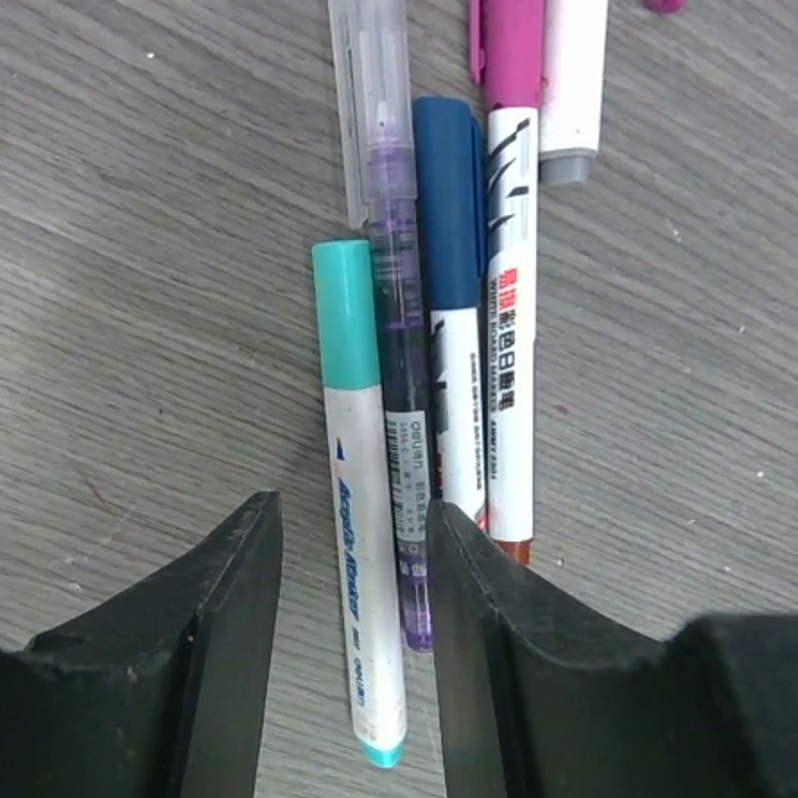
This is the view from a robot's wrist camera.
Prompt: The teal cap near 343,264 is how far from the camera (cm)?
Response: approximately 14.1 centimeters

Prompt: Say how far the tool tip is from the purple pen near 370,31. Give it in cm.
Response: approximately 9.5 centimeters

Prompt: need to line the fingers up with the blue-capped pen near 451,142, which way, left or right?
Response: right

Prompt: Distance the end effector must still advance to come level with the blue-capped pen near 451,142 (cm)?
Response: approximately 5.0 centimeters

